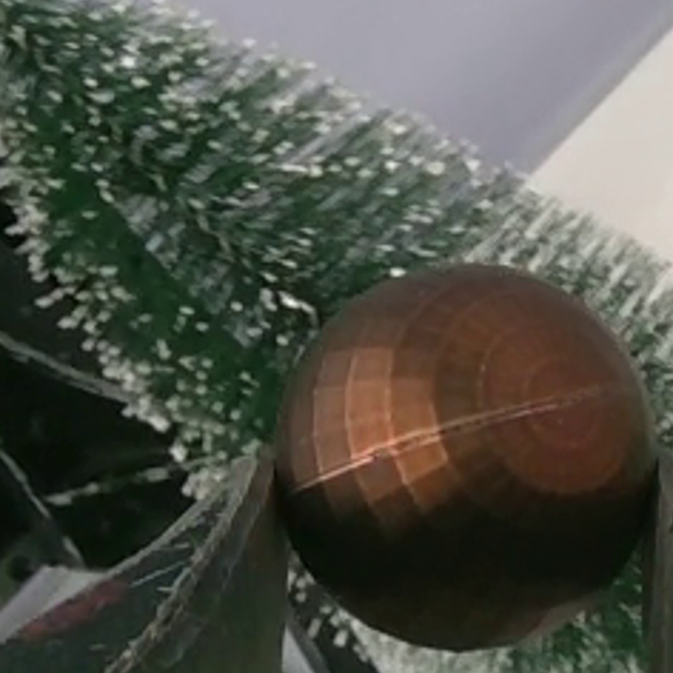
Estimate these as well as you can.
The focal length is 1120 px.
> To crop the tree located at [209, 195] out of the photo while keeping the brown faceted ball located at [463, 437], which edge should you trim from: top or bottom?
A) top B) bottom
A
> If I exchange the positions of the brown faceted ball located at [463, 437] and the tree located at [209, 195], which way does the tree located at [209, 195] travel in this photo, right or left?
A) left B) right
B
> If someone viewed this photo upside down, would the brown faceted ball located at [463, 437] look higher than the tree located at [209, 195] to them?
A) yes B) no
A
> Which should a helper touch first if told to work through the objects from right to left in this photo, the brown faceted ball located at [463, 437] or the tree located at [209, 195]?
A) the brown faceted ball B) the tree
A
